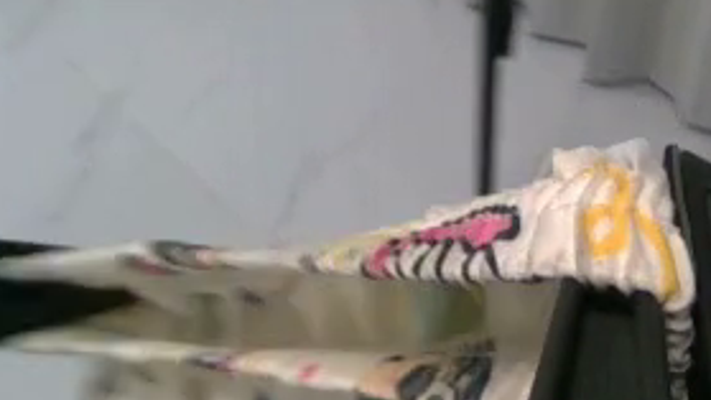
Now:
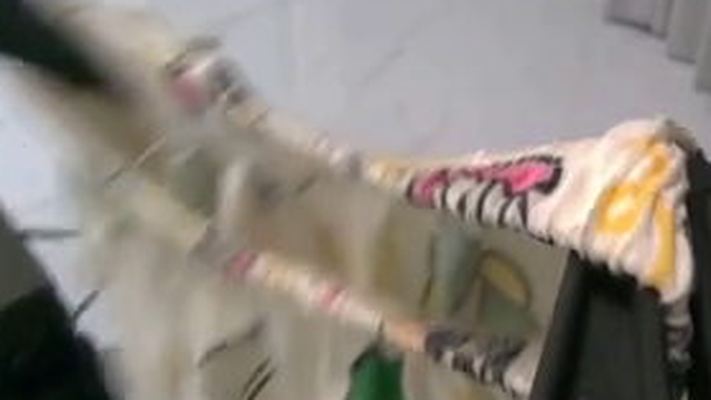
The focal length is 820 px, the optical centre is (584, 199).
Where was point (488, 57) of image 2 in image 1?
out of view
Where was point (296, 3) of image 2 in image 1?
out of view
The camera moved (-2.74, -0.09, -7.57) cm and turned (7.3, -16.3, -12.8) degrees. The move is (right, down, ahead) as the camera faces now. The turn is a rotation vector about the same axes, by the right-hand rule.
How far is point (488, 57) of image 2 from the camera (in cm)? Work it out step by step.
Same point in image 1: out of view, so can't triangulate
Depth by eye: about 209.7 cm
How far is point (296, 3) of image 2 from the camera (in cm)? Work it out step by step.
Same point in image 1: out of view, so can't triangulate
Depth by eye: about 219.1 cm
